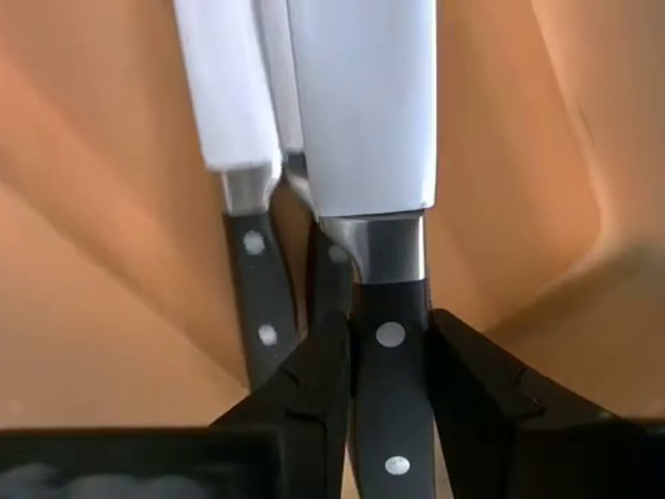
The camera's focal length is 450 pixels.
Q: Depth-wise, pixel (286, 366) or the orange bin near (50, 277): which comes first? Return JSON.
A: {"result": "pixel (286, 366)"}
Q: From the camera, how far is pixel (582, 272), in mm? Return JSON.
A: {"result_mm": 193}
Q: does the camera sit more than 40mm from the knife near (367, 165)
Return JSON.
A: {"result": true}
